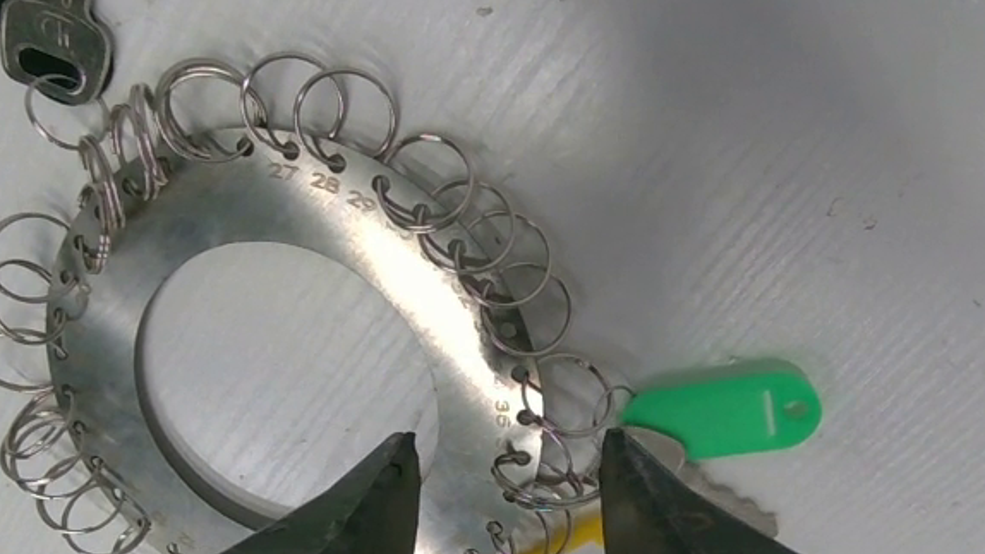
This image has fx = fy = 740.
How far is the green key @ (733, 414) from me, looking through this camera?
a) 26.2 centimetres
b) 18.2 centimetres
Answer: b
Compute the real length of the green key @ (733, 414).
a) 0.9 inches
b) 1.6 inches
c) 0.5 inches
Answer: b
